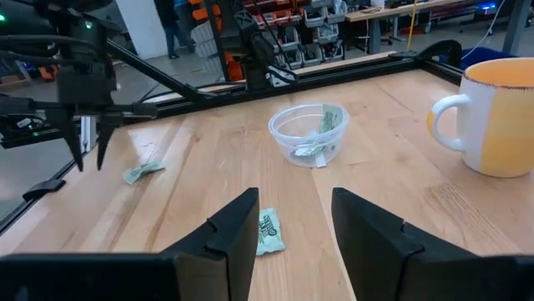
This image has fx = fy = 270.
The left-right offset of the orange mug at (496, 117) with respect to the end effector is 197 mm right.
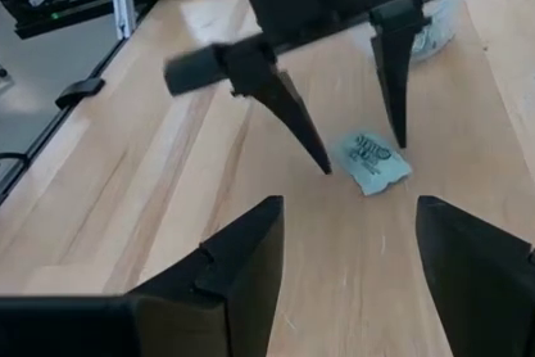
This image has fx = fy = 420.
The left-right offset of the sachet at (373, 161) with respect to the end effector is 32 mm right.
